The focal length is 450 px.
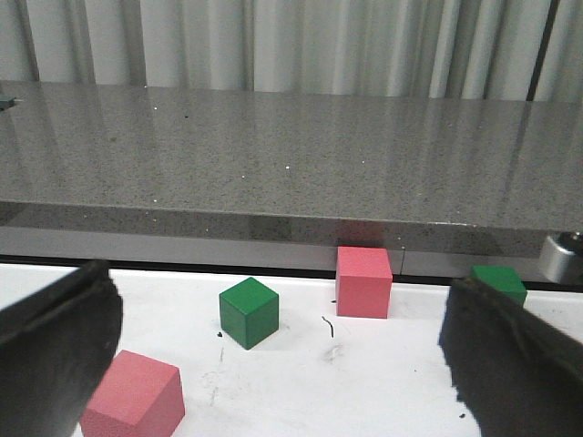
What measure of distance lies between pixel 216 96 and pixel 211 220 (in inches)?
22.66

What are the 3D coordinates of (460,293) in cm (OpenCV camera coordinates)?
(3.3, 1.9, 8.9)

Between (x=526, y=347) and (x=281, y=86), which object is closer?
(x=526, y=347)

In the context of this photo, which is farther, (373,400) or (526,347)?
(373,400)

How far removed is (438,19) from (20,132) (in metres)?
0.908

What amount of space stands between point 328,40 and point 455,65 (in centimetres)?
31.6

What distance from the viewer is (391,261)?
1.911ft

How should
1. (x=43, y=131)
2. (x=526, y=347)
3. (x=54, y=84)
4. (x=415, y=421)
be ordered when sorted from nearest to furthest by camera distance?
(x=526, y=347) → (x=415, y=421) → (x=43, y=131) → (x=54, y=84)

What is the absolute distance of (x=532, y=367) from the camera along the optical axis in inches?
2.79

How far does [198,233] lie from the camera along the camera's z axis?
0.579 m

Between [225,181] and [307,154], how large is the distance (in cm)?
16.3

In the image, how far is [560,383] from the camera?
65 millimetres

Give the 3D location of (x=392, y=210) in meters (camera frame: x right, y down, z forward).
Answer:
(0.127, 0.016, 0.568)

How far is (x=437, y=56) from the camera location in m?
1.064

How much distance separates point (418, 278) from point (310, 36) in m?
0.720

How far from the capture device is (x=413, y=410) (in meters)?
0.418

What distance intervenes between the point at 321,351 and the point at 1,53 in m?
1.165

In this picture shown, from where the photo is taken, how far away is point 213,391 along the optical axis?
0.433 metres

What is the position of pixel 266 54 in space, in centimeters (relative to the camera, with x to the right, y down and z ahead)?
(-6.2, -34.9, 108.3)

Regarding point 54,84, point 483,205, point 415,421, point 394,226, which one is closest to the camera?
point 415,421

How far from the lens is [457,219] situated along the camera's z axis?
0.550 m

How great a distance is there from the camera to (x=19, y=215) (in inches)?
23.01

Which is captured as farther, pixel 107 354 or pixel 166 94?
pixel 166 94
